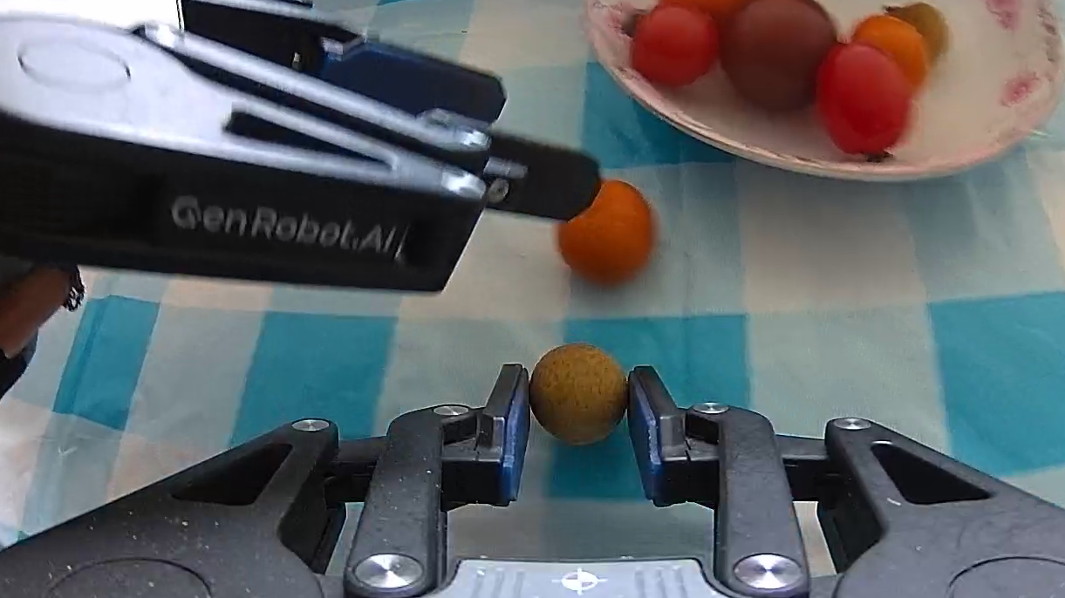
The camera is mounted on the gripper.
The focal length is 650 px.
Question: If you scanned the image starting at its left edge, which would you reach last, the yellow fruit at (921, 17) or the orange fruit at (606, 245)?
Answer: the yellow fruit

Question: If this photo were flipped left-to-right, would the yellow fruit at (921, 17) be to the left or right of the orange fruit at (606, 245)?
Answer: left

